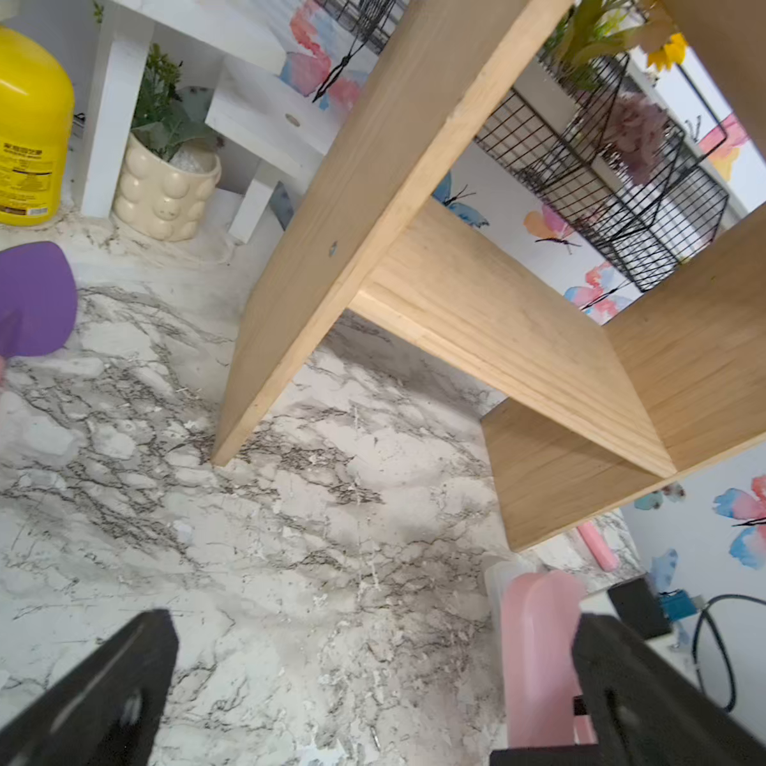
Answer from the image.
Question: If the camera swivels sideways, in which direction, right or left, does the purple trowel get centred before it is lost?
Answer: left

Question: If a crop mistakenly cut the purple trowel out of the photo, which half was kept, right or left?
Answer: right

